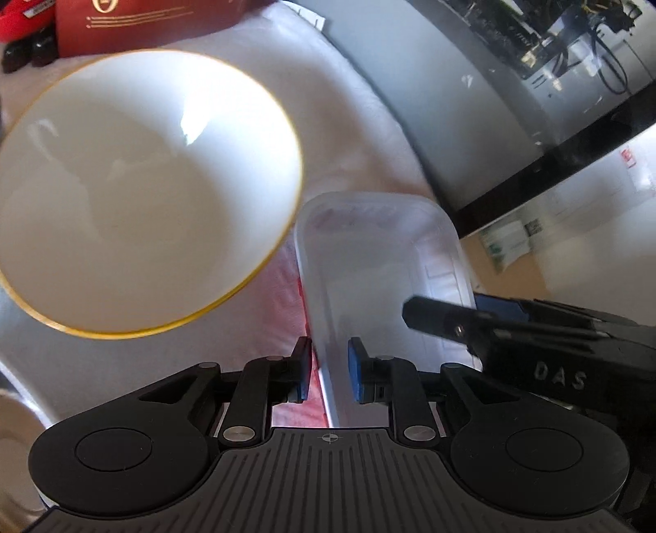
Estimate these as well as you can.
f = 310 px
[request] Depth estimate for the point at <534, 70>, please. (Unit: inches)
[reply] 5.0 inches
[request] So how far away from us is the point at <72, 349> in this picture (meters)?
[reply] 0.115 meters
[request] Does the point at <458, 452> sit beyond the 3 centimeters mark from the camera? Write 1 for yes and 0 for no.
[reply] 1
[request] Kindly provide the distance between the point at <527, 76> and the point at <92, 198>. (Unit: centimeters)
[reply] 27.8 centimeters
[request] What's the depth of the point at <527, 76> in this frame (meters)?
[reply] 0.133 meters
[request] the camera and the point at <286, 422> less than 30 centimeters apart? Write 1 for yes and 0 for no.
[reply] 1
